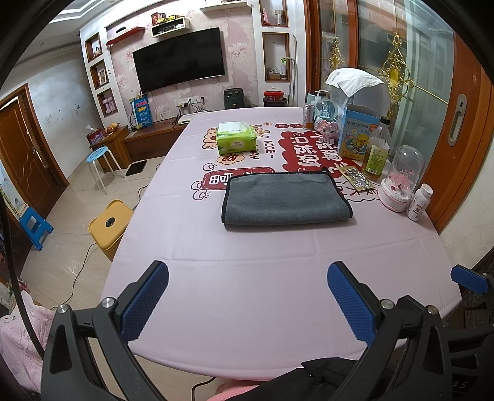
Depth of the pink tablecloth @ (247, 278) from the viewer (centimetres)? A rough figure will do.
It's 34 cm away.
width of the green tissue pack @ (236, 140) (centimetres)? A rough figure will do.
Probably around 14 cm.
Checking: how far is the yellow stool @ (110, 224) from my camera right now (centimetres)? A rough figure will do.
Around 88 cm.
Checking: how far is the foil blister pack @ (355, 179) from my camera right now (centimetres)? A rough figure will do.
That's 50 cm.
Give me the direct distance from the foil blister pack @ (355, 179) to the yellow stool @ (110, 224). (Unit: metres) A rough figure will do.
Around 1.18 m.
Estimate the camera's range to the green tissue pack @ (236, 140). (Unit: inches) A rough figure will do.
Roughly 24 in from the viewpoint.
